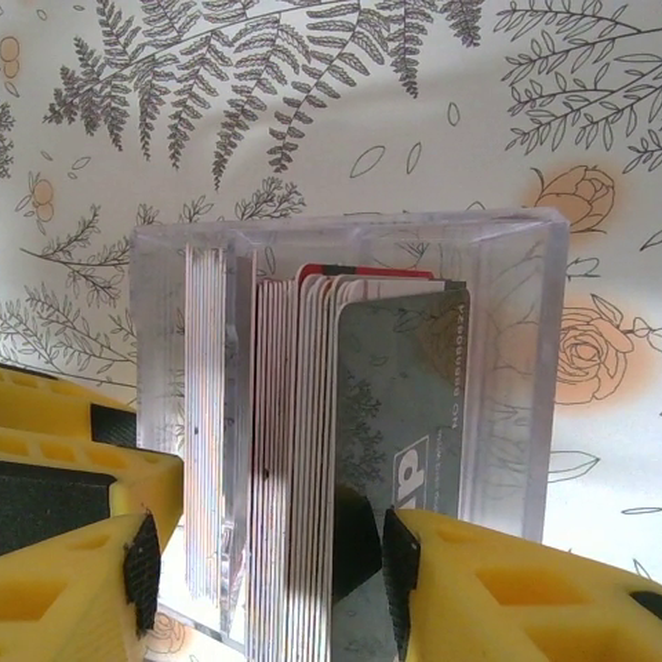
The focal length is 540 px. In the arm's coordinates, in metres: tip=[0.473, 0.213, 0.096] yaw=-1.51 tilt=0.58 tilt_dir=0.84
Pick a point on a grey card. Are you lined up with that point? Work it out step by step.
Grey card: at (407, 414)
Going straight down, the gripper lands at: (280, 527)
Gap right in the picture ~ 0.020 m
Gap up in the picture ~ 0.019 m
Picture right, in the arm's axes = (cos(yaw), sin(yaw)) = (cos(-1.51), sin(-1.51)) = (0.061, -0.998)
Picture up, in the arm's axes = (-sin(yaw), cos(yaw)) = (0.998, 0.061)
Move = gap right * picture right + gap up * picture up = 0.020 * (0.061, -0.998) + 0.019 * (0.998, 0.061) = (0.020, -0.019) m
Target = tip + move = (0.473, 0.213) + (0.020, -0.019) = (0.493, 0.194) m
Length of the move = sqrt(0.020**2 + (-0.019)**2) = 0.028 m
Lined up (within 0.02 m)? 0.028 >= 0.02, so no
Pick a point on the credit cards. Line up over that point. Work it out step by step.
Credit cards: at (295, 455)
Going straight down, the gripper lands at: (280, 527)
Gap right in the picture ~ 0.004 m
Gap up in the picture ~ 0.015 m
Picture right, in the arm's axes = (cos(yaw), sin(yaw)) = (cos(-1.51), sin(-1.51)) = (0.061, -0.998)
Picture up, in the arm's axes = (-sin(yaw), cos(yaw)) = (0.998, 0.061)
Move = gap right * picture right + gap up * picture up = 0.004 * (0.061, -0.998) + 0.015 * (0.998, 0.061) = (0.015, -0.003) m
Target = tip + move = (0.473, 0.213) + (0.015, -0.003) = (0.488, 0.210) m
Length of the move = sqrt(0.015**2 + (-0.003)**2) = 0.015 m
Already lined up (within 0.02 m)? 0.015 < 0.02, so yes
